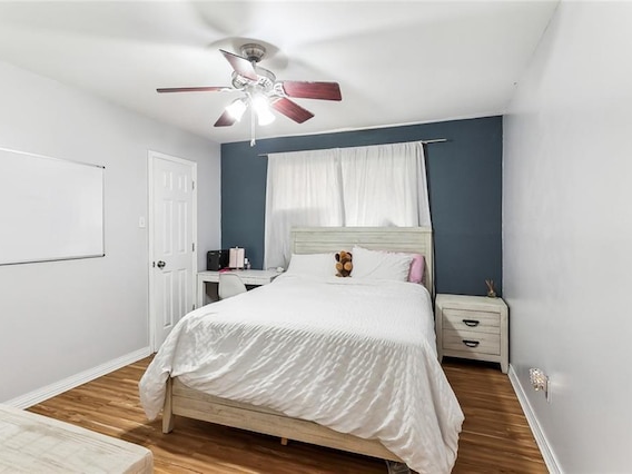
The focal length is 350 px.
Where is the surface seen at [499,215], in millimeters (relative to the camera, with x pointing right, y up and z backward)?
(1835, 218, -3500)

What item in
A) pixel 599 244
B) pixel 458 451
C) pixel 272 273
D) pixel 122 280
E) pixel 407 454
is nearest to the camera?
pixel 599 244

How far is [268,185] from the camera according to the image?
4314 mm

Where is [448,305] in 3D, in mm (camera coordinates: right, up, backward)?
(1227, -632, -3221)

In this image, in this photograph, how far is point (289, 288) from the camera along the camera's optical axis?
297 cm

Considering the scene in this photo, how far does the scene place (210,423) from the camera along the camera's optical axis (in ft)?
7.57

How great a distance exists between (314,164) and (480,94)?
1.85 metres

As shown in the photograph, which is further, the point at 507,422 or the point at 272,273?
the point at 272,273

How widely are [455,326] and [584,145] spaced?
2.18 meters

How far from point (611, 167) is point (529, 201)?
1.22 m

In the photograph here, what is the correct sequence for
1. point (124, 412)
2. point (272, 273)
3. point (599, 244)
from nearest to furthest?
point (599, 244), point (124, 412), point (272, 273)

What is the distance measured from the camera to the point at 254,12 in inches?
71.4

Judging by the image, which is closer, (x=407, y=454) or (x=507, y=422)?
(x=407, y=454)

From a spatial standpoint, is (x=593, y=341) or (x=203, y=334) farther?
(x=203, y=334)

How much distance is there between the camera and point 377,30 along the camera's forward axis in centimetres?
199

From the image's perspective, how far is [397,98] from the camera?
304 cm

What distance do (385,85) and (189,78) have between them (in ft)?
4.93

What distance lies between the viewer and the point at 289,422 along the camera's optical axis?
1.90 meters

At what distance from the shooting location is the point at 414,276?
3.44 meters

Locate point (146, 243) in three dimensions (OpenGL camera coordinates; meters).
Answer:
(-1.70, -0.06, -3.48)

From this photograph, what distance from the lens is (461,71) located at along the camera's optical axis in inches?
99.3

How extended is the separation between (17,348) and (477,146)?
425cm

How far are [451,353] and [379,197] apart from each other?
1.72 meters
